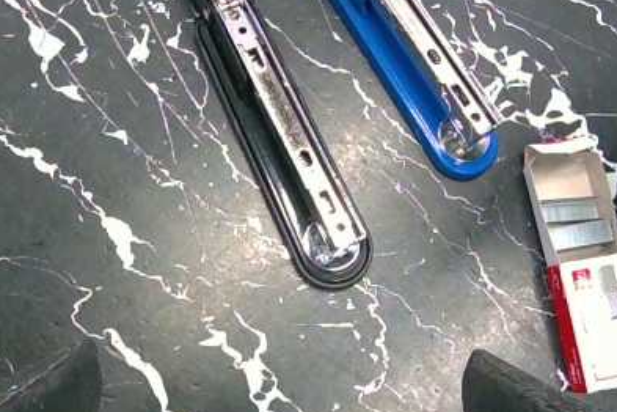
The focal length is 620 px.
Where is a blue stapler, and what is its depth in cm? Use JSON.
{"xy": [445, 106], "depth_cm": 31.2}
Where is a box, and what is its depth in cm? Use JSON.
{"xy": [564, 172], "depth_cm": 33.7}
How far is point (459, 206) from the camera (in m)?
0.330
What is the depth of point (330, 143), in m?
0.327
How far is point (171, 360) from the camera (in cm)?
30.8
